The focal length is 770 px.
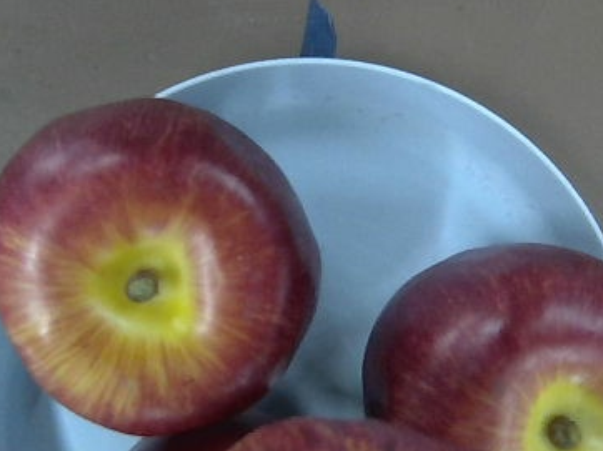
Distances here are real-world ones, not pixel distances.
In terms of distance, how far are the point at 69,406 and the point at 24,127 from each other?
0.316 ft

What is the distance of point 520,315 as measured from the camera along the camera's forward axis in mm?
164

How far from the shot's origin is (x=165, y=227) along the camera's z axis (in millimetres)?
157

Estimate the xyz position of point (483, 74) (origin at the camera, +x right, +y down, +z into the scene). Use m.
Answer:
(0.053, -0.044, 0.227)

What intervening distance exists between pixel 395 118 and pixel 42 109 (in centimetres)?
10.1

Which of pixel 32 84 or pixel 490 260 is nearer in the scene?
pixel 490 260

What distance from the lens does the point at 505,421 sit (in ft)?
0.531

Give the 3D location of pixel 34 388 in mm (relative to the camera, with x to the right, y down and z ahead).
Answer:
(-77, 47, 220)

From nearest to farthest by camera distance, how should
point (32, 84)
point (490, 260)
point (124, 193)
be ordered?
point (124, 193) → point (490, 260) → point (32, 84)

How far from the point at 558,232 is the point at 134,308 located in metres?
0.122

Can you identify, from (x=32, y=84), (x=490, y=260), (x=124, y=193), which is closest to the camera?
(x=124, y=193)

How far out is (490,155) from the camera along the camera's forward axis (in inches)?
8.52

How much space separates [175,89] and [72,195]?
57 mm

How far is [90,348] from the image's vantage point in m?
0.156

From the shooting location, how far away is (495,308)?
0.546 feet

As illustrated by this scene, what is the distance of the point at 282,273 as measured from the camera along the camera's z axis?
0.532 feet

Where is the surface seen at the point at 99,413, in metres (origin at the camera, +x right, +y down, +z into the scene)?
(-0.042, 0.039, 0.160)

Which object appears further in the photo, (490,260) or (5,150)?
(5,150)

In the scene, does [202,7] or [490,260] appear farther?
[202,7]

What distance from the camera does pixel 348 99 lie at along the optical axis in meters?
0.215

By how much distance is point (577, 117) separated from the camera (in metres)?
0.228

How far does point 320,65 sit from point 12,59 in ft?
0.295

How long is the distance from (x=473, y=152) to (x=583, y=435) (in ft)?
0.279
